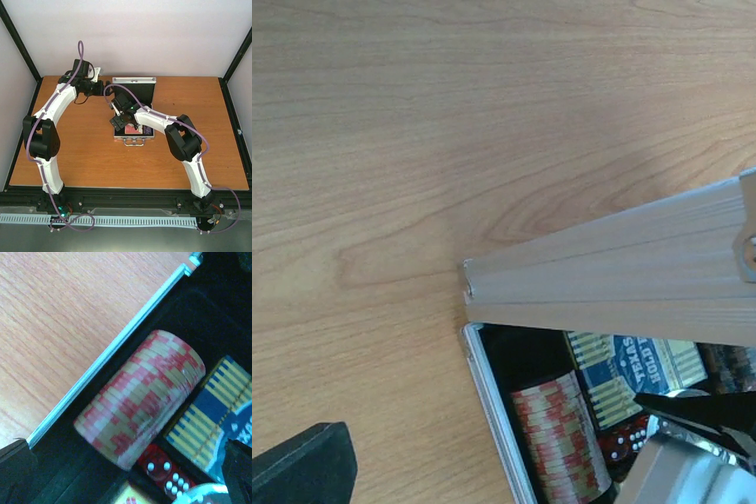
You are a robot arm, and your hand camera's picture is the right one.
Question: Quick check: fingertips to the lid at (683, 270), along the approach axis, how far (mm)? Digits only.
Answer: 14

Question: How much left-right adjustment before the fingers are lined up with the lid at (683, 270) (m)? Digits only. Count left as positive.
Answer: -0.024

